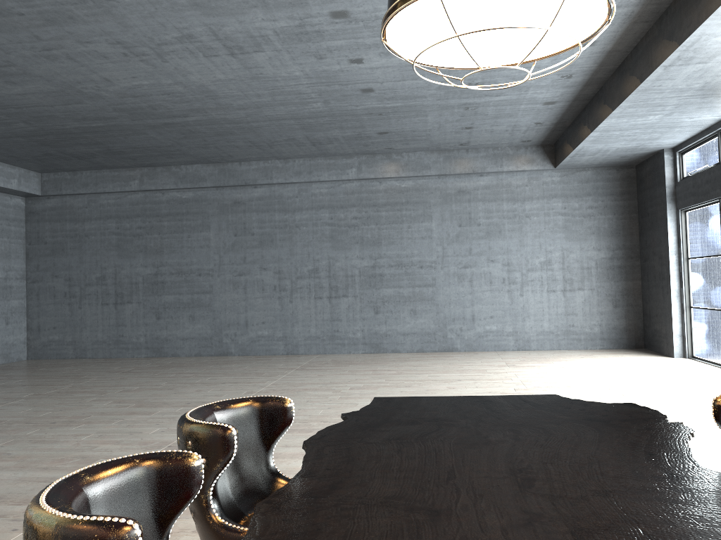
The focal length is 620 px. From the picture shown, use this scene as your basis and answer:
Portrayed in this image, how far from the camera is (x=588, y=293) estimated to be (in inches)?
515

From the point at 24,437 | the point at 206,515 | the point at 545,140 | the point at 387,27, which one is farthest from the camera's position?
the point at 545,140

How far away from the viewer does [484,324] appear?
13325mm

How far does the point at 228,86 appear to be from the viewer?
8.76 m

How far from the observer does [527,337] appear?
43.3 ft

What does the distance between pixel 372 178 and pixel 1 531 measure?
10.6 m

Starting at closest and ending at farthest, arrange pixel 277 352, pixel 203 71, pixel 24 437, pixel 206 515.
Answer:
pixel 206 515 → pixel 24 437 → pixel 203 71 → pixel 277 352

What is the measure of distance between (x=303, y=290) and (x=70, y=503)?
1266 centimetres

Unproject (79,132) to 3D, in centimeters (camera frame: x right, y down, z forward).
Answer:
(-493, -231, 1098)

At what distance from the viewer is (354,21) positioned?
6729 mm

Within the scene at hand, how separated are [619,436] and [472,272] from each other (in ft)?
37.1

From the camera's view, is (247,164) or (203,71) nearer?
(203,71)

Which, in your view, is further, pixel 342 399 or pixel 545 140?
pixel 545 140

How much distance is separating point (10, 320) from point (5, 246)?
1.67 metres

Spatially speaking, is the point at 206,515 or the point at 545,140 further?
the point at 545,140

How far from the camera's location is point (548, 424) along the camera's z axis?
2417mm

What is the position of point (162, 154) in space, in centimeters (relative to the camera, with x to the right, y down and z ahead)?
(-409, -227, 1292)

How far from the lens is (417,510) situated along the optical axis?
5.05ft

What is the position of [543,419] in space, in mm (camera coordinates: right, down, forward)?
(734, 626, 2507)

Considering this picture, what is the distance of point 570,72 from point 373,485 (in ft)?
26.6

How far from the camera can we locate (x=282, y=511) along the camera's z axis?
1563mm

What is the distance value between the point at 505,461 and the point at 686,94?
25.2ft

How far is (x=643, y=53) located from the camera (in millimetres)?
7435
